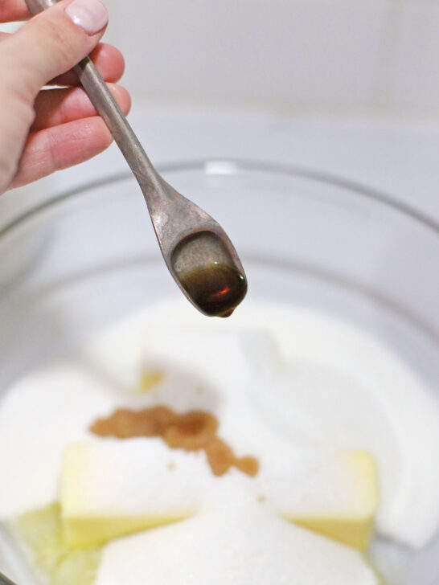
Input: Work out how far the dark brown liquid in spoon at column 209, row 274 is from the camera's viewpoint. Report lengths in cm.
Output: 32.8 cm
Input: how wide is the dark brown liquid in spoon at column 209, row 274, more than 0.9 cm? Write 1 for yes and 0 for no.
Output: 1
Input: What's the physical length of the pat of butter at column 191, row 486 (cm)?
Output: 11.5 cm
Input: Along its longest axis, how long is the dark brown liquid in spoon at column 209, row 274 (cm)?
Output: 3.0 cm
